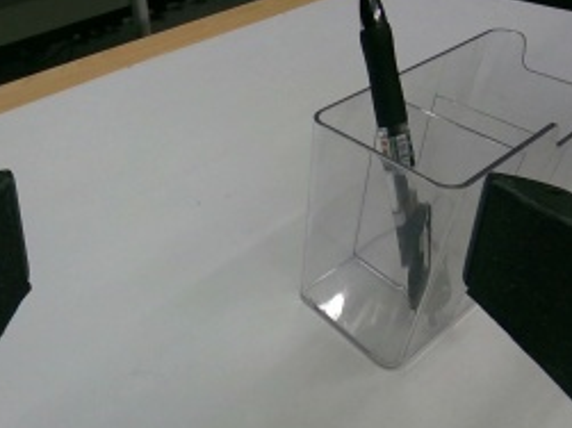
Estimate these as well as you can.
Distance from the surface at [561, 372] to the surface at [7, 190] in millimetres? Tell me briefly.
It comes to 93 millimeters.

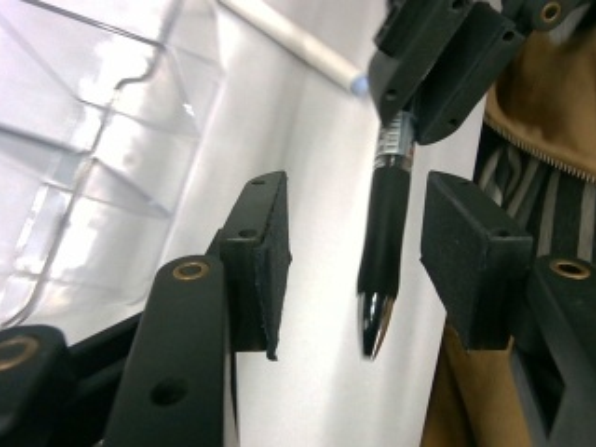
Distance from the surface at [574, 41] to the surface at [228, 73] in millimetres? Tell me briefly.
It comes to 226 millimeters.

